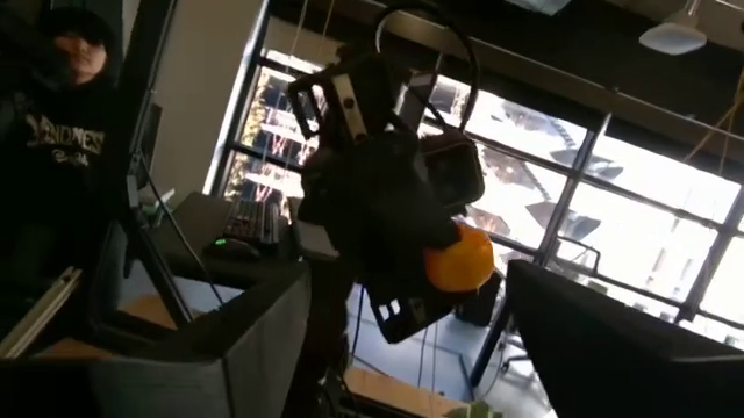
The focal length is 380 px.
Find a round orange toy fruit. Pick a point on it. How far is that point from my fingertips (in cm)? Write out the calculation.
Where the fingertips would meet: pixel (416, 273), depth ≈ 10.9 cm
Round orange toy fruit: pixel (458, 265), depth ≈ 16.1 cm
Forward = object depth − fingertip depth = 16.1 − 10.9 = 5.2 cm
Right of the fingertips ≈ 2.3 cm
Down from the fingertips ≈ 0.6 cm
Distance = √(forward² + right² + down²) = √(5.2² + 2.3² + 0.6²) = 5.7 cm
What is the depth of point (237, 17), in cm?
305.0
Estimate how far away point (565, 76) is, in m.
3.09
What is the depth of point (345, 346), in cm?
58.5
